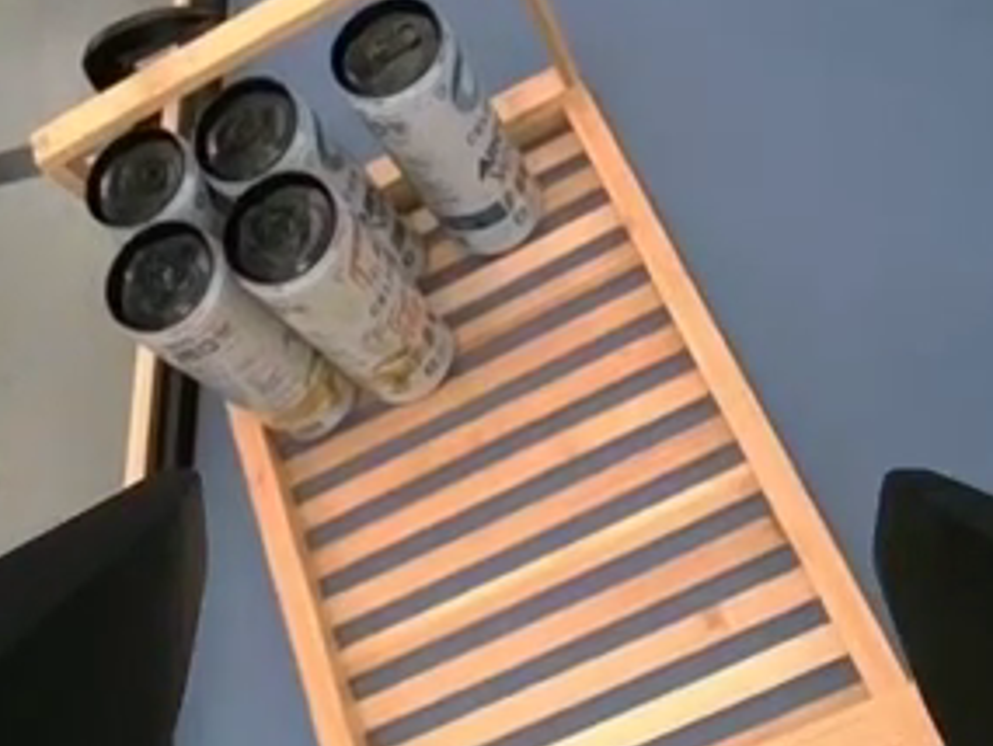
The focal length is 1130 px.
Do you know how wide the white can seen at (x=175, y=298) is? A rough figure will do. Spell it out. five centimetres
What's the distance to the white can seen at (x=175, y=298) from the camera position? A rough figure will do. Spell it out. fifty centimetres
